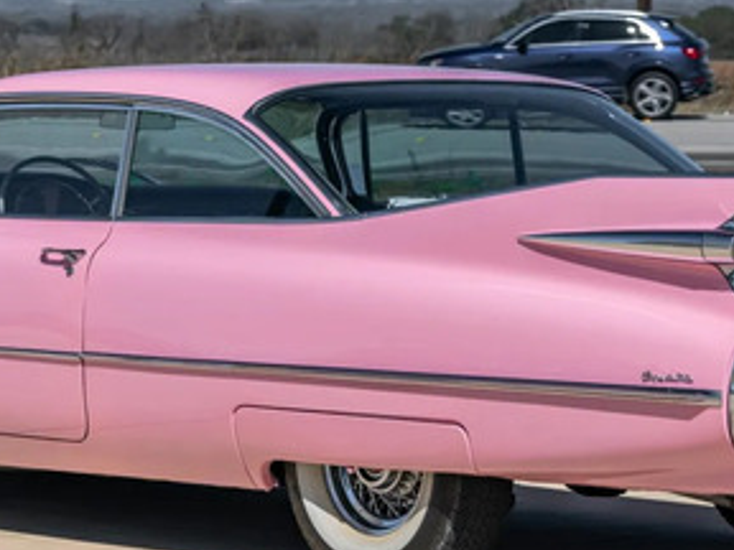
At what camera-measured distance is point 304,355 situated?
7656 mm

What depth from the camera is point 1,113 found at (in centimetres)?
890

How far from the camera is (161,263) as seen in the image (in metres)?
8.07

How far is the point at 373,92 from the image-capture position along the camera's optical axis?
27.2 feet

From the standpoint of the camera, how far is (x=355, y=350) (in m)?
7.53

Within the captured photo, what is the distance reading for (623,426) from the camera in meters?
7.08

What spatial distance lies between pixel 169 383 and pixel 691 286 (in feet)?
5.53

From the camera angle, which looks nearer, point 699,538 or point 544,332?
point 544,332

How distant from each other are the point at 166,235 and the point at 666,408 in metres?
1.80

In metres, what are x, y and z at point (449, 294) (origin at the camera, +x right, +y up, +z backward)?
(0.22, -0.05, -7.37)

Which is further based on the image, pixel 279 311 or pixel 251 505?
pixel 251 505

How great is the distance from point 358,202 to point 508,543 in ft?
4.26

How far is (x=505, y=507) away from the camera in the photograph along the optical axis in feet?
25.2

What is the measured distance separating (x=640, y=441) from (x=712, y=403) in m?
0.24

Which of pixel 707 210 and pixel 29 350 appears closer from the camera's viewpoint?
pixel 707 210

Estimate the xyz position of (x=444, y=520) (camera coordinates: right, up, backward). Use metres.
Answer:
(0.21, -0.66, -7.61)

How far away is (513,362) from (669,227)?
55 cm

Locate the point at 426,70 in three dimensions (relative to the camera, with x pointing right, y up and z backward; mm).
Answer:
(185, 634, -8720)

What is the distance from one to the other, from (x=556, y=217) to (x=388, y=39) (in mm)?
69602

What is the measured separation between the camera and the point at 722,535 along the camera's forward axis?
9003 mm

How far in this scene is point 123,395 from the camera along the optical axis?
810 cm
